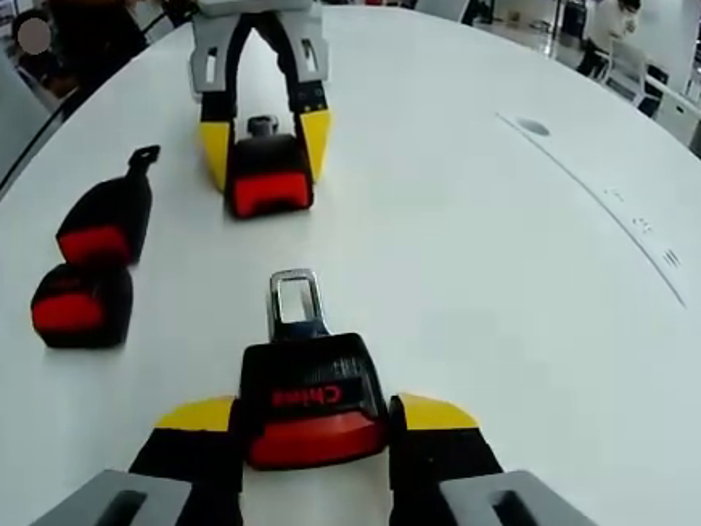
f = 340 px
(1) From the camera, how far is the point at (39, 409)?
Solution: 0.101 meters
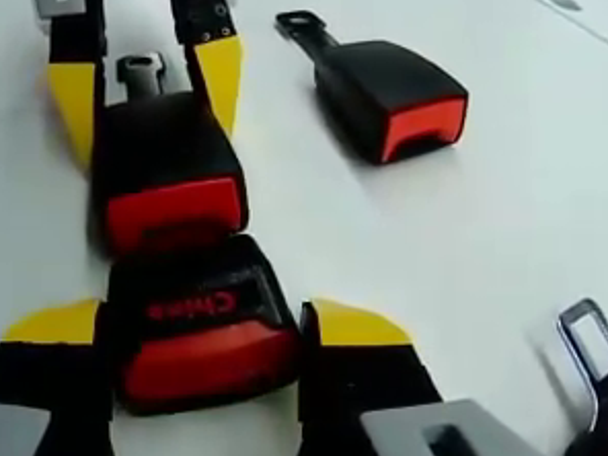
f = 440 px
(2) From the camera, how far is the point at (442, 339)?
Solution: 0.138 meters
